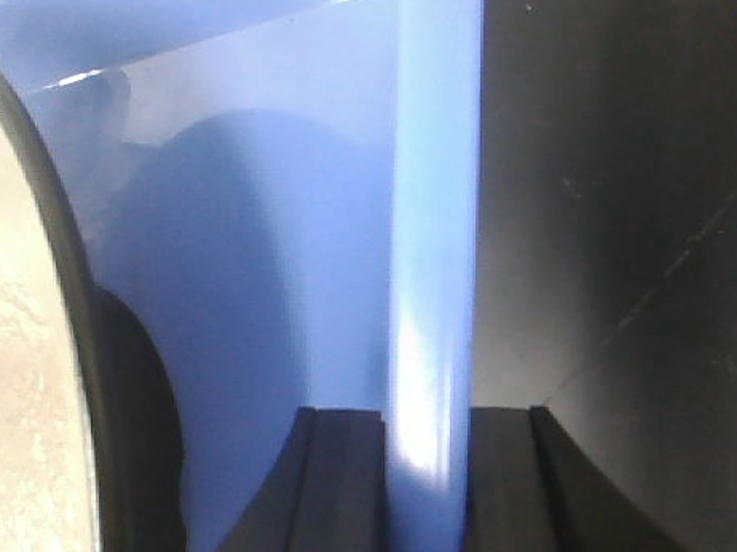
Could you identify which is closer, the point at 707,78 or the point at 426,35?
the point at 426,35

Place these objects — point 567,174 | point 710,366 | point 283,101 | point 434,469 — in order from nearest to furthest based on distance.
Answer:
1. point 434,469
2. point 283,101
3. point 710,366
4. point 567,174

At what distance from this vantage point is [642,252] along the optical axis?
349mm

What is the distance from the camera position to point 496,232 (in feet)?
1.308

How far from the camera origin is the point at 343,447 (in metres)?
0.098

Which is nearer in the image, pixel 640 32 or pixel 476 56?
pixel 476 56

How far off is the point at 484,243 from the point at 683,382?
0.121 metres

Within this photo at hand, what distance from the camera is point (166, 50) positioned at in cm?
22.4

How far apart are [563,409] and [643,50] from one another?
6.75 inches

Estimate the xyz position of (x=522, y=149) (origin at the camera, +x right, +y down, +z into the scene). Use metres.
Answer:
(0.078, -0.064, 0.395)

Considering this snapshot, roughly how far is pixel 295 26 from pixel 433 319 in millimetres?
136

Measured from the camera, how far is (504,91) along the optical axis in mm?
407

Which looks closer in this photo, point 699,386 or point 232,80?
point 232,80

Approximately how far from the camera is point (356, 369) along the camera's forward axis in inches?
7.18

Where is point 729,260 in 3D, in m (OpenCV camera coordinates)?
(0.152, -0.006, 0.325)

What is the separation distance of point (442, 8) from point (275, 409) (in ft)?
0.408

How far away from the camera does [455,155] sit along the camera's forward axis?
100 mm

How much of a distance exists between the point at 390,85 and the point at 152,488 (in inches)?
4.43

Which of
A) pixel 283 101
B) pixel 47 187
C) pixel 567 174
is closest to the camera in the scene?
pixel 47 187

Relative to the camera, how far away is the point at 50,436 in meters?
0.189

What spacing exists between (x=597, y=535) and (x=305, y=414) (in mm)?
48

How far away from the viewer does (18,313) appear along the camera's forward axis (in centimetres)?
19.2

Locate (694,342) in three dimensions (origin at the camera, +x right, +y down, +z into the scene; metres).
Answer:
(0.138, 0.028, 0.329)
